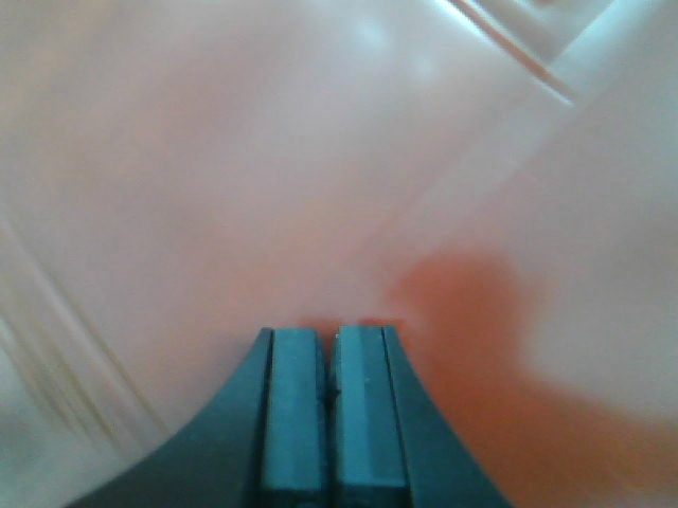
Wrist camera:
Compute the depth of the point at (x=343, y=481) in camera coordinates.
About 70 millimeters.
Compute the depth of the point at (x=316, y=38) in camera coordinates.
About 132 millimeters.
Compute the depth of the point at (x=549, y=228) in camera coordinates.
About 116 millimeters.
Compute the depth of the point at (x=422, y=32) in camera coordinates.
About 126 millimeters.
